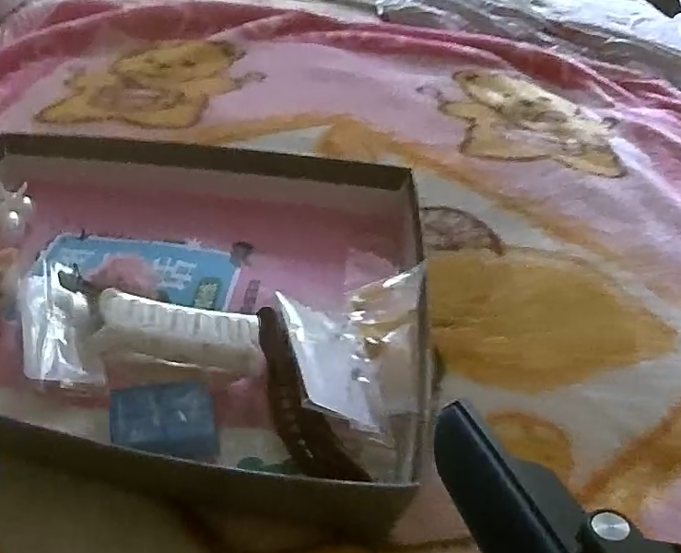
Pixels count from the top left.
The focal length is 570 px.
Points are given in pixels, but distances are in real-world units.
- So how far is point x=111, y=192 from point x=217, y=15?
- 37.9 cm
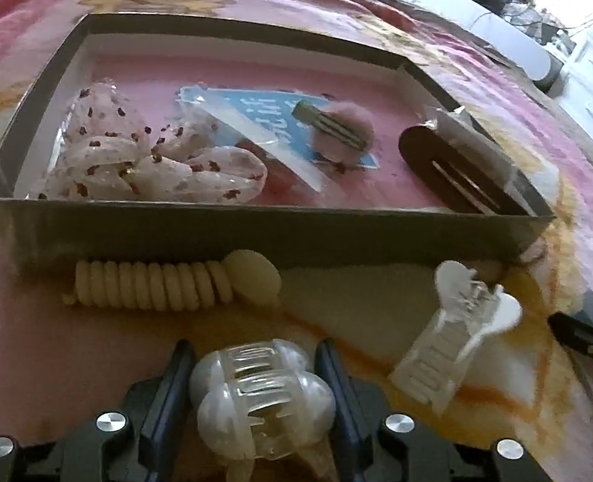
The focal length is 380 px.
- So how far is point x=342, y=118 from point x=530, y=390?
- 17.7 cm
